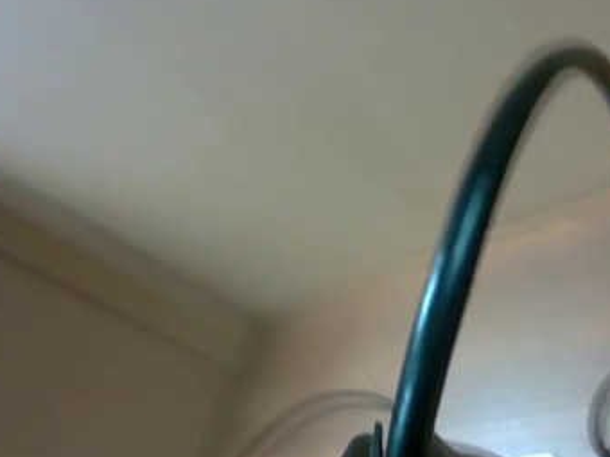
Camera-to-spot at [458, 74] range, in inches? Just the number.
21.1

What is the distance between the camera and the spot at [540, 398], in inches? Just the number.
21.4

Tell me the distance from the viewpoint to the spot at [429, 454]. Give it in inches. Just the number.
3.1

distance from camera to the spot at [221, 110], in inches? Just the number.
26.5

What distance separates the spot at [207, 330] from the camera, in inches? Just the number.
41.4

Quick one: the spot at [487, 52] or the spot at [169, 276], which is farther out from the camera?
spot at [169, 276]

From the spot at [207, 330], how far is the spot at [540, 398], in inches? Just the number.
25.5

